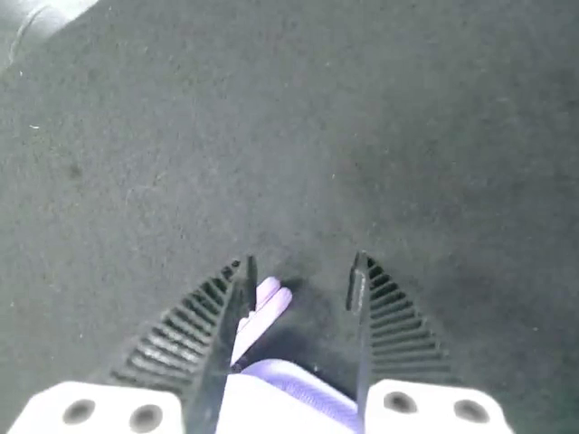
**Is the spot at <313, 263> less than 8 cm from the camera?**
No

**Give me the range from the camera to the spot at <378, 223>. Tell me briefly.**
Roughly 16.2 cm from the viewpoint.

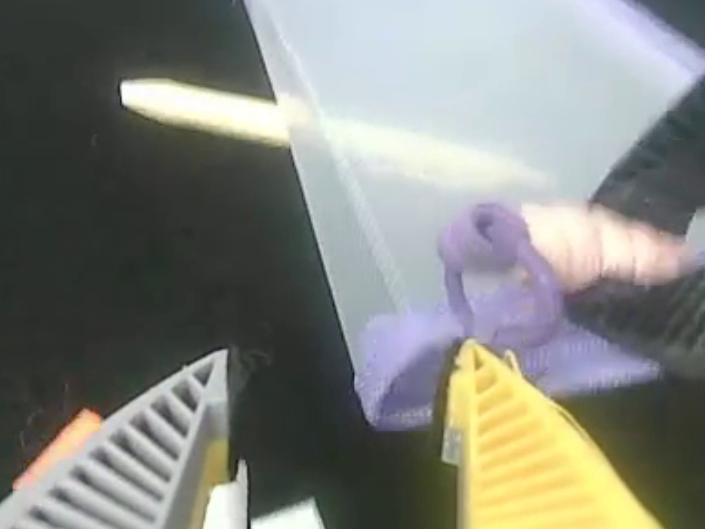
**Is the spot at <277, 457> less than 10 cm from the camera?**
No

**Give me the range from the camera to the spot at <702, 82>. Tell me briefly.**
Roughly 13.3 cm from the viewpoint.

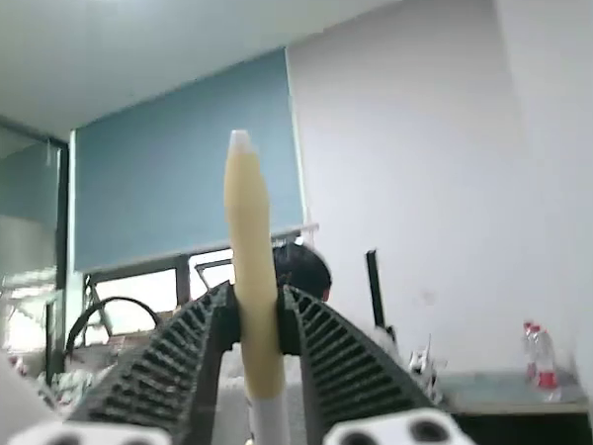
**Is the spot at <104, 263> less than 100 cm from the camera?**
No

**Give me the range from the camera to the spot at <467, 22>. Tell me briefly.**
Roughly 200.0 cm from the viewpoint.

